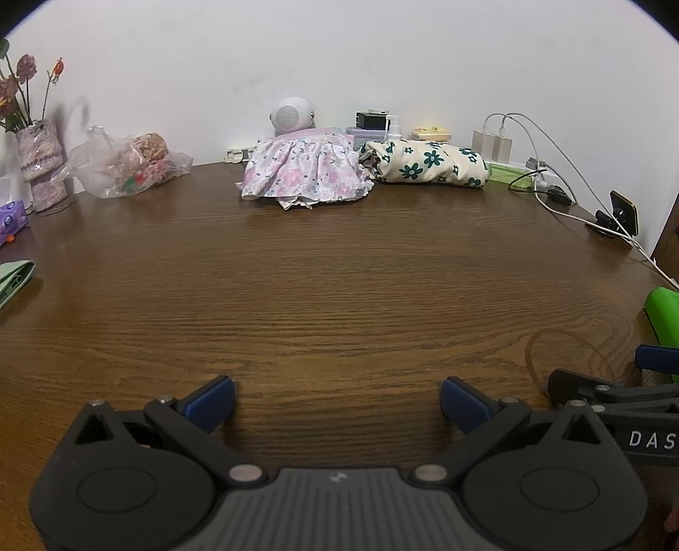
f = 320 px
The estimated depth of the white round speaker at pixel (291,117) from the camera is 50.7 centimetres.
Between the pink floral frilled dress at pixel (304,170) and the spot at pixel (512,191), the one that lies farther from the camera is the spot at pixel (512,191).
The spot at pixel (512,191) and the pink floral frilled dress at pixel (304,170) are 36.4 centimetres apart.
